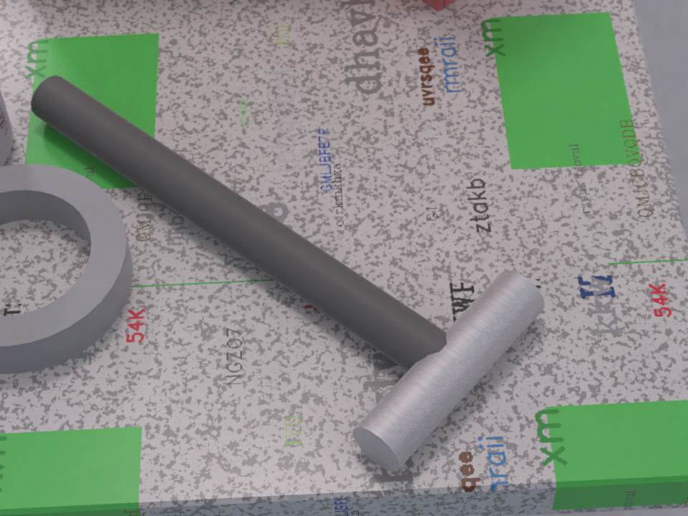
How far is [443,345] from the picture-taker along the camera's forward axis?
67.3cm

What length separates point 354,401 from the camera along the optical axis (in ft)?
2.250

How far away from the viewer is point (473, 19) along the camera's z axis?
2.730 feet

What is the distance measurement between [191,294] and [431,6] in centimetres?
23.2

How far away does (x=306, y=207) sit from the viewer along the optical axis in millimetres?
755

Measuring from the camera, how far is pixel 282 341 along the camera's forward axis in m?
0.707

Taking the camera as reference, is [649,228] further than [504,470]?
Yes

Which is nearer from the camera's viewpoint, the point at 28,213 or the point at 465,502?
the point at 465,502

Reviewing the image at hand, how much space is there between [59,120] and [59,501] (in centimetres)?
21.2

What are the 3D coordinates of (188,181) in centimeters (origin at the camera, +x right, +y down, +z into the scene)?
(-7.7, -3.8, 73.4)

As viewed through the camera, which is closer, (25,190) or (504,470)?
(504,470)

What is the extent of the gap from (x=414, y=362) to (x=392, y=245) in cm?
8.4

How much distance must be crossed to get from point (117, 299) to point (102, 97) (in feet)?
0.474

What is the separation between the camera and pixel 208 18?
83.7cm

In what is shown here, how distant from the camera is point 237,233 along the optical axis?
718 mm

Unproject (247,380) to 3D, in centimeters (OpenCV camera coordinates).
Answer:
(-4.5, 5.7, 69.4)

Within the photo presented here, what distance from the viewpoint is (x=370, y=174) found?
30.19 inches
